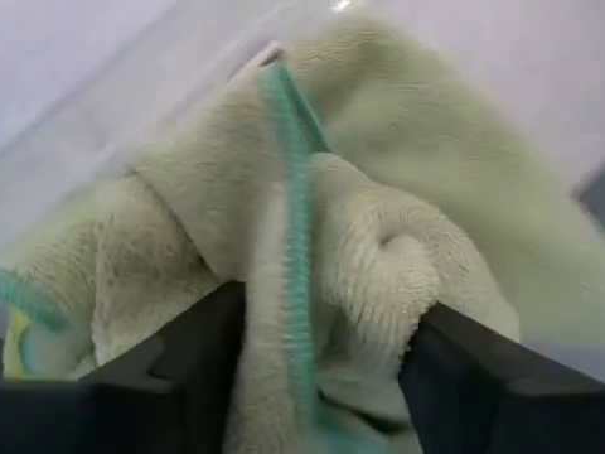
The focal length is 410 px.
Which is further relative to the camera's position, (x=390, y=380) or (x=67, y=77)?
(x=67, y=77)

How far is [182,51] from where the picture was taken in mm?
197

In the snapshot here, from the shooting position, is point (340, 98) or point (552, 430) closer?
point (552, 430)

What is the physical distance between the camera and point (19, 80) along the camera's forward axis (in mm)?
185

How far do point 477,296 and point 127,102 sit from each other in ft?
0.594

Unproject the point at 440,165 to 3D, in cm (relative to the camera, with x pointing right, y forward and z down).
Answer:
(4.5, 13.8, -2.0)

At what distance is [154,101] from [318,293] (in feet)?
0.519

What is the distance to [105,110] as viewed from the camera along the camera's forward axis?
0.646 ft

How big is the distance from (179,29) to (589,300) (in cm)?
20.3

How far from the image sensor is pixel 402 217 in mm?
95

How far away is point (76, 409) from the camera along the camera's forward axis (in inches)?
1.27

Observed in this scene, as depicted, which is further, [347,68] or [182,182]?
[347,68]

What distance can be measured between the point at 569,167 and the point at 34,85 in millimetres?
304

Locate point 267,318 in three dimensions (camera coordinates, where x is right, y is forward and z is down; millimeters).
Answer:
(-7, 82, 18)

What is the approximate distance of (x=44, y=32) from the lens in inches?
7.17

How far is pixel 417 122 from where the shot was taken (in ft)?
0.450

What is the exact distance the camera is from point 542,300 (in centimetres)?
14.0
